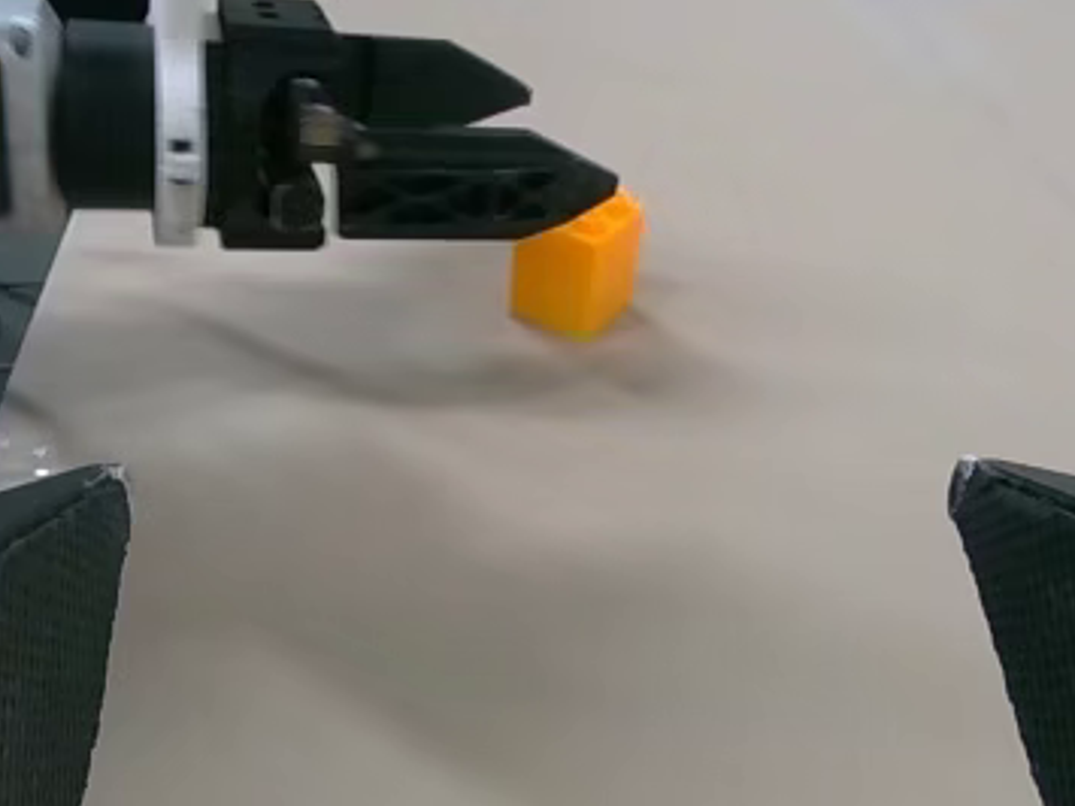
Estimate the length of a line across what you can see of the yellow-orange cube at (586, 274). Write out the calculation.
Physical size ≈ 4.5 cm
Edge pixels: (511, 314), (640, 246)
Apparent size = sqrt((640 - 511)^2 + (314 - 246)^2) = 146 px
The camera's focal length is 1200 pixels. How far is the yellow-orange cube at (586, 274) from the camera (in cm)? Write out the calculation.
Distance = focal length * physical size / apparent size = 1200 * 4.5 / 146 = 37.0 cm
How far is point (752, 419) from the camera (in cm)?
34.3
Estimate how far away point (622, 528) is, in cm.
30.6
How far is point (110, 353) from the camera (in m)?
0.36
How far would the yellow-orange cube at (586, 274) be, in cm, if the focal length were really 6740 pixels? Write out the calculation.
Distance = focal length * physical size / apparent size = 6740 * 4.5 / 146 = 207.7 cm
